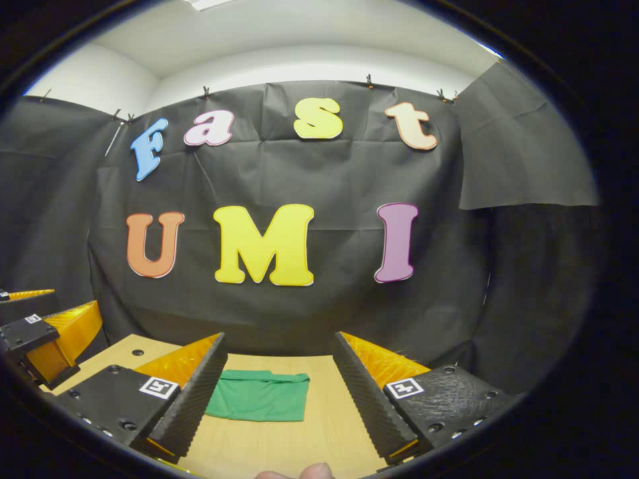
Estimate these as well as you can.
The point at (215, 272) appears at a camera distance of 48.7 cm.
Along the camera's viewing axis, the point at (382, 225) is 51.1 cm out.
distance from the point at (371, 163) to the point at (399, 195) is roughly 11.2 cm
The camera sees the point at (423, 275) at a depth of 53.0 cm.
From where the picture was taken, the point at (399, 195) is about 50.9 cm away.
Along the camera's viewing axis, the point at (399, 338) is 54.3 cm out.
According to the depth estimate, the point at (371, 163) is 51.4 cm from the camera.
